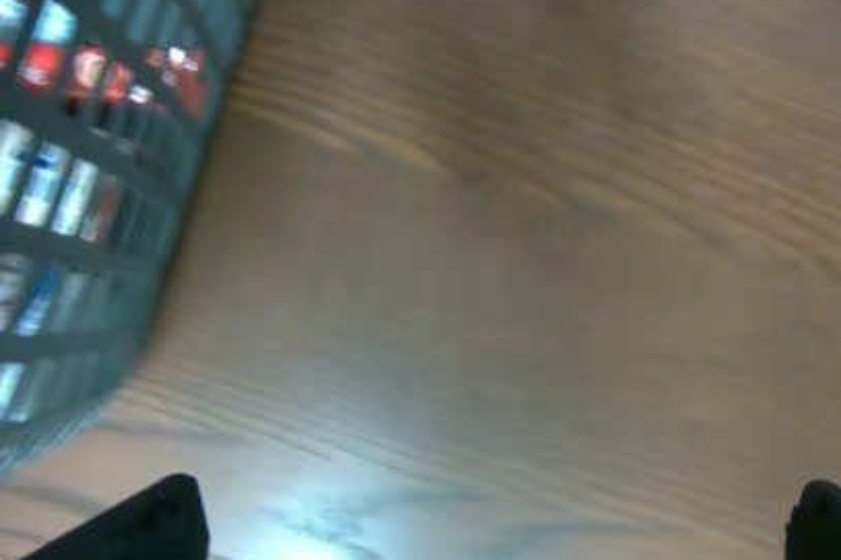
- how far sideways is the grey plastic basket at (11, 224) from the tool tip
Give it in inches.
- left 5.5in
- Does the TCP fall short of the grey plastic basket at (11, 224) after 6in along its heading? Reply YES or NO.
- NO
